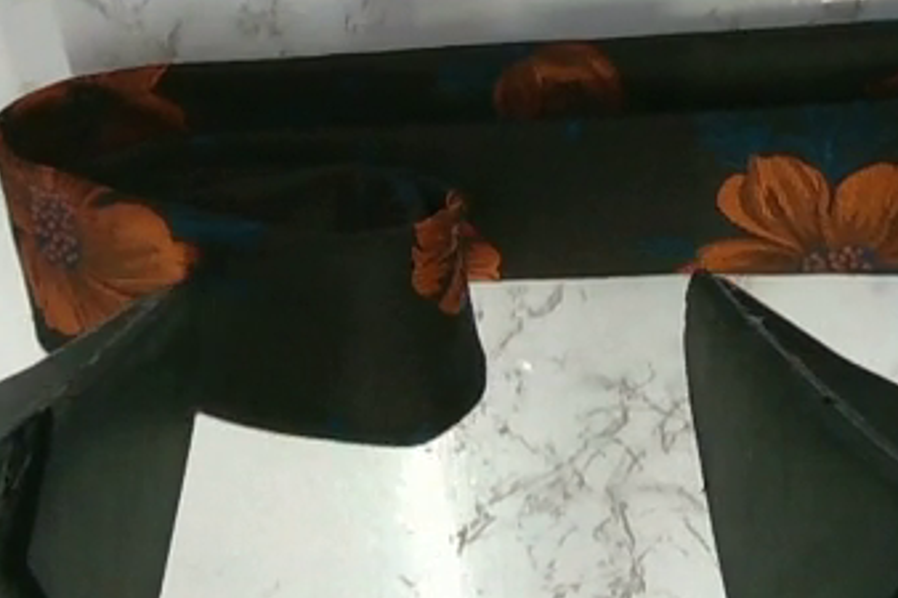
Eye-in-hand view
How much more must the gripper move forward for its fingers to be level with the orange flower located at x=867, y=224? ~2.4 cm
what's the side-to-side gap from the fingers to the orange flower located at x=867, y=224 right by 7.1 cm
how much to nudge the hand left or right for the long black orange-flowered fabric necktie left by 1.9 cm
